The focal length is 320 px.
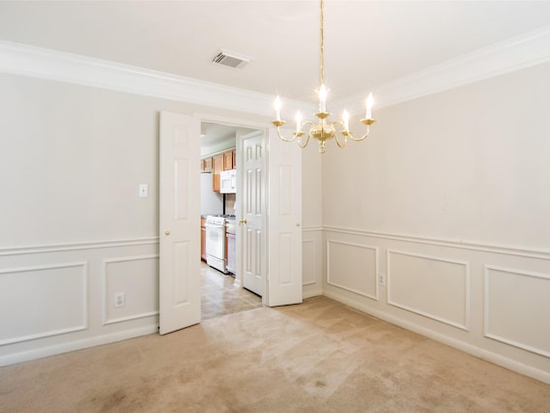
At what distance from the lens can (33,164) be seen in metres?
2.66

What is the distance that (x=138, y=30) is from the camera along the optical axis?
2.29m

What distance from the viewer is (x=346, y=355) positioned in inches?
102

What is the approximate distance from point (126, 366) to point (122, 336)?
526 mm

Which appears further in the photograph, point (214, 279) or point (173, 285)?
point (214, 279)

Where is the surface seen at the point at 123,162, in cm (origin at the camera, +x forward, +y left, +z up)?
(299, 139, 40)

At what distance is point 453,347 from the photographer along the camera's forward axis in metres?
2.71

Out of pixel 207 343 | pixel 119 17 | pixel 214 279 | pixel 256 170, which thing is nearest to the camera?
pixel 119 17

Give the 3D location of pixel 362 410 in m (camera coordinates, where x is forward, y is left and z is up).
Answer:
(1.93, -0.54, -1.24)

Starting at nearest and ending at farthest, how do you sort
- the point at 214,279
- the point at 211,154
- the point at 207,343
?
the point at 207,343 → the point at 214,279 → the point at 211,154

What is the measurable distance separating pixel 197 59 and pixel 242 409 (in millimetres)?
2647

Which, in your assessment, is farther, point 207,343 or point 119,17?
point 207,343

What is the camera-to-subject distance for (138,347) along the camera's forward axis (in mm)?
2813

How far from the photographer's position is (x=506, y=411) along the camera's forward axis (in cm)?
189

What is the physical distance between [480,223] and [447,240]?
32 cm

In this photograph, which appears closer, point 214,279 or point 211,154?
point 214,279

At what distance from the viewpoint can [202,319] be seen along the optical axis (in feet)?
11.3

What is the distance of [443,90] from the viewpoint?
2817 millimetres

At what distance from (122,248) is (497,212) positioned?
322 centimetres

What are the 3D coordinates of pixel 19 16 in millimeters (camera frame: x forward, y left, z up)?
(2144, 1653, 1229)

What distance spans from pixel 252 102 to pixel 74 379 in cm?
299

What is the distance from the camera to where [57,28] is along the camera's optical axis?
7.48 feet

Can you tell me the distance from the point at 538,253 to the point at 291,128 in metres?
2.76
